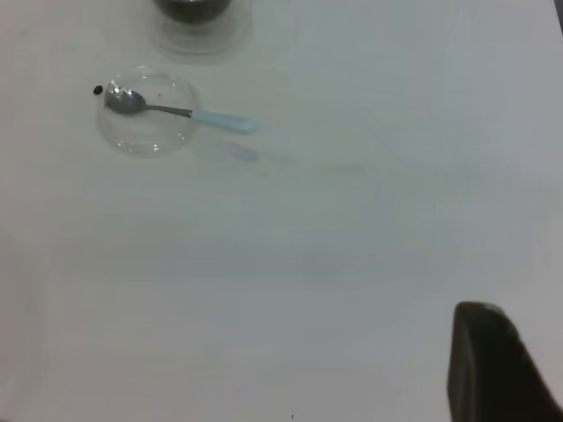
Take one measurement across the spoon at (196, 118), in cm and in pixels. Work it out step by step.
Real size ≈ 12.7 cm
Endpoints: (105, 96), (249, 132)
Size in the image = √((249 − 105)² + (132 − 96)²) = 148 px
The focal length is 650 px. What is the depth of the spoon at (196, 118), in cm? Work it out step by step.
Distance = focal length × real size / size in the image = 650 × 12.7 / 148 = 55.8 cm
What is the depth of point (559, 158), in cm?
56.1
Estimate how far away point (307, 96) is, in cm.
58.6
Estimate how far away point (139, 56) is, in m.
0.602
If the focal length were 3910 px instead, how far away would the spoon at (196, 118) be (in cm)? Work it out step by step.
Distance = focal length × real size / size in the image = 3910 × 12.7 / 148 = 335.5 cm
